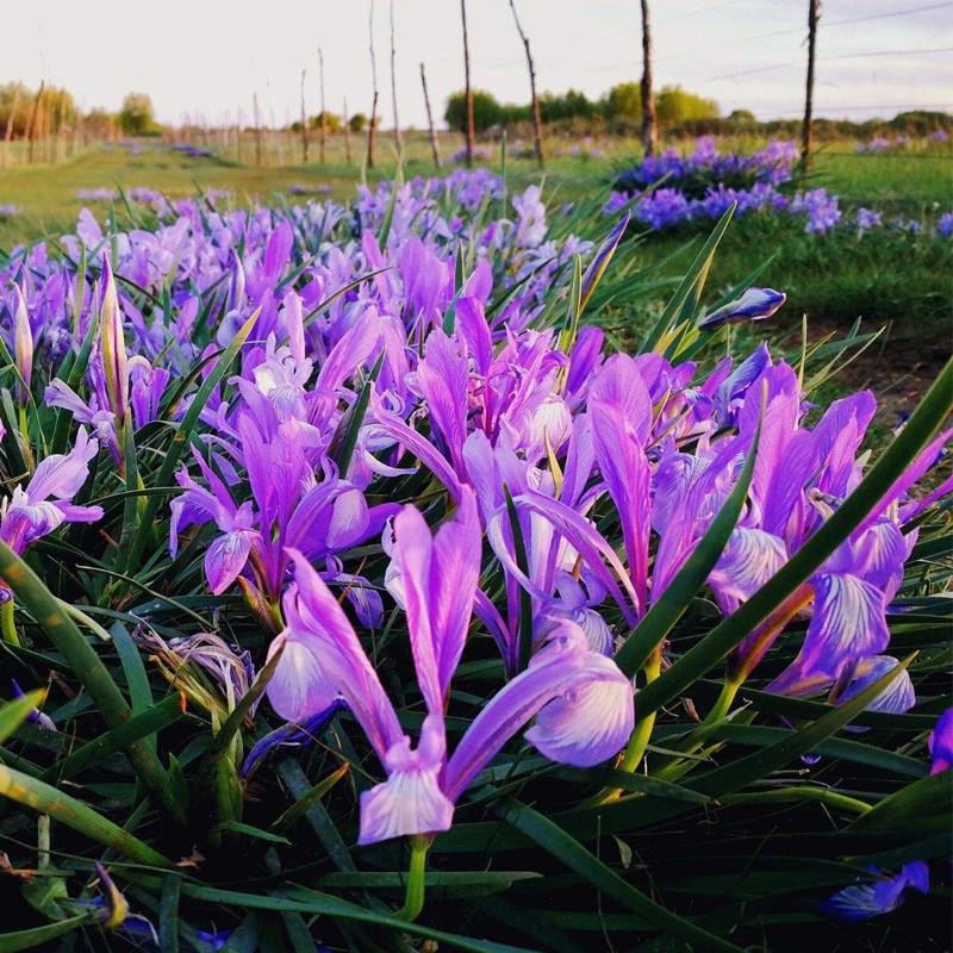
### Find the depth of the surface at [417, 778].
0.270m

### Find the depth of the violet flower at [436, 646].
0.274m

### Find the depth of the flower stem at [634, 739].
0.279m

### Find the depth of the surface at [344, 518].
0.285m

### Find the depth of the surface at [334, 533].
0.285m

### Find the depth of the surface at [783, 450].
0.279m

